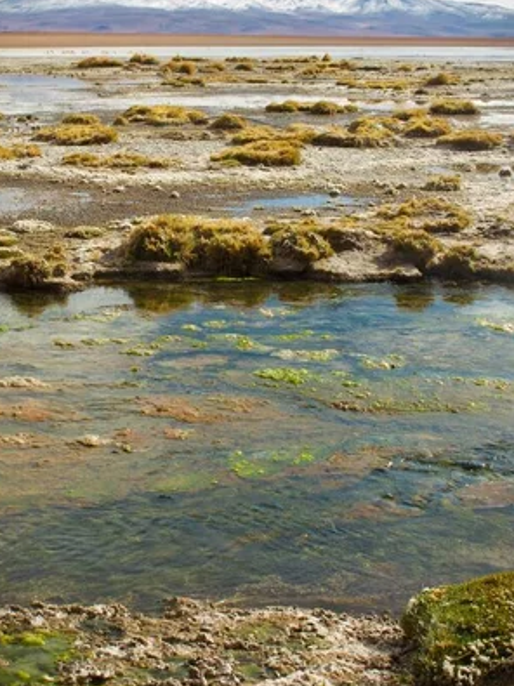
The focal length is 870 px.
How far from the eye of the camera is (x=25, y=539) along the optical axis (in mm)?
8832

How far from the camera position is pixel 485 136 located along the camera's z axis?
3511 cm

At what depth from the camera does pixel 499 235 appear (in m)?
20.8

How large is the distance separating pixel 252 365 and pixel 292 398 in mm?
1345

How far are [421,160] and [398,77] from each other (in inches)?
1785

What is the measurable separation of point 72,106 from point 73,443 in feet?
131

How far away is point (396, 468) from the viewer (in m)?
10.4

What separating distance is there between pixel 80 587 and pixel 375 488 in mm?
3525

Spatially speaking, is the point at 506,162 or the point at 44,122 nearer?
the point at 506,162

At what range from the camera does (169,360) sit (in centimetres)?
1350

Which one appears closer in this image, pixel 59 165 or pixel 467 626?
pixel 467 626

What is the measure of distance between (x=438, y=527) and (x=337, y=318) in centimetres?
680

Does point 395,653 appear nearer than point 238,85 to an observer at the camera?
Yes

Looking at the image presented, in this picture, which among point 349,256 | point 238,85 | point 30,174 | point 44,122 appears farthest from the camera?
point 238,85

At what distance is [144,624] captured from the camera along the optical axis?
7.55m

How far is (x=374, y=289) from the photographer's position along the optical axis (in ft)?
57.3

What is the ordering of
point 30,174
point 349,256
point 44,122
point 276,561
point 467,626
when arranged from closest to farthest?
point 467,626 < point 276,561 < point 349,256 < point 30,174 < point 44,122

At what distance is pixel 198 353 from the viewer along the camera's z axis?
1381cm

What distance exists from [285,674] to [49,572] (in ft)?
8.64

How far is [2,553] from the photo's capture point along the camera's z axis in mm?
8591

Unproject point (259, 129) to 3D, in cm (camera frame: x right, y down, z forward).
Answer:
(11, -889, 3584)

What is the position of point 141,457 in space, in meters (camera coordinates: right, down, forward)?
(-1.38, 1.37, 10.50)

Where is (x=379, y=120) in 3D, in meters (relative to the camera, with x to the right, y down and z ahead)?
(5.75, -10.44, 40.53)
